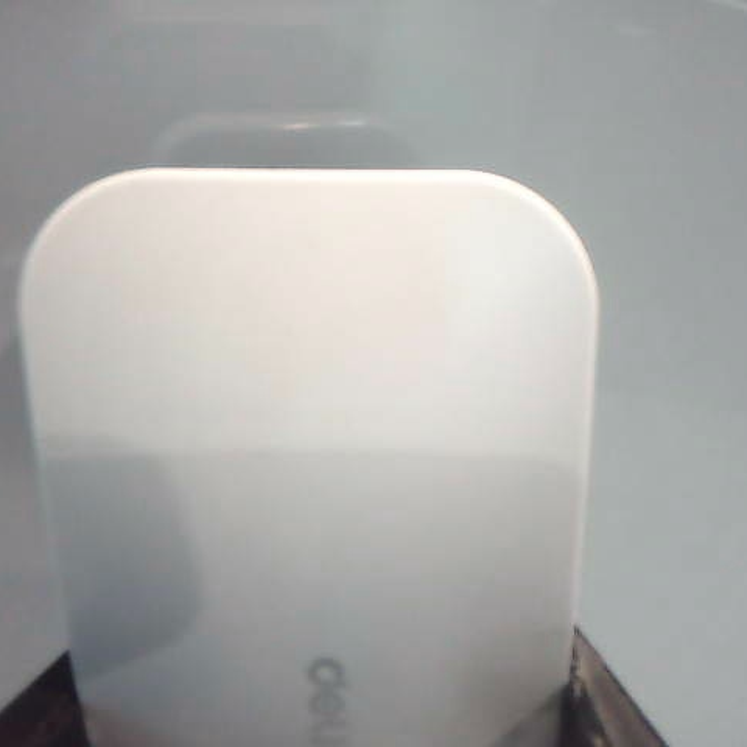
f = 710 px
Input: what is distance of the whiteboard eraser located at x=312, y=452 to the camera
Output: 9 cm
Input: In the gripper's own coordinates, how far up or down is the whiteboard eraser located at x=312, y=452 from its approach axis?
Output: Up by 3 cm
